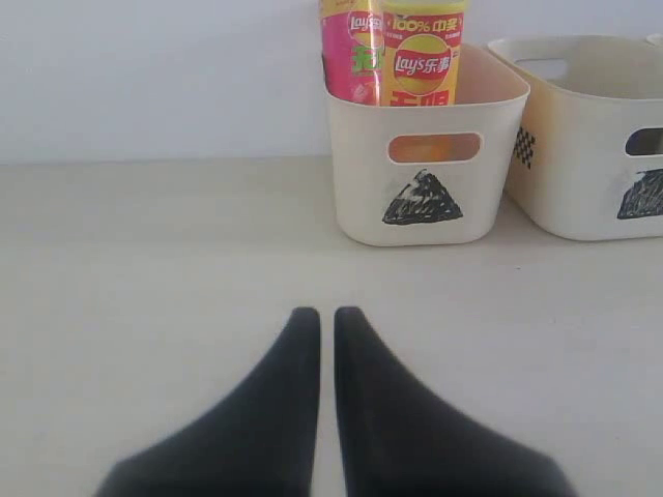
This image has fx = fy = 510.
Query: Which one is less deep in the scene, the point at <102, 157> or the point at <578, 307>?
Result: Measured from the camera, the closer of the point at <102, 157> and the point at <578, 307> is the point at <578, 307>.
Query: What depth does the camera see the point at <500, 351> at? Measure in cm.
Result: The camera's distance to the point at <500, 351> comes out to 37.9 cm.
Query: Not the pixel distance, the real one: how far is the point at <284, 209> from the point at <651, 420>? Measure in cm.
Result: The segment joining the point at <284, 209> and the point at <651, 420> has a length of 38.0 cm.
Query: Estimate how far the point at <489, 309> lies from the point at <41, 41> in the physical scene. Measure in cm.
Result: Going straight from the point at <41, 41> to the point at <489, 309> covers 58.8 cm.
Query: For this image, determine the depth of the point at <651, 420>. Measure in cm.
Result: The point at <651, 420> lies at roughly 32.6 cm from the camera.
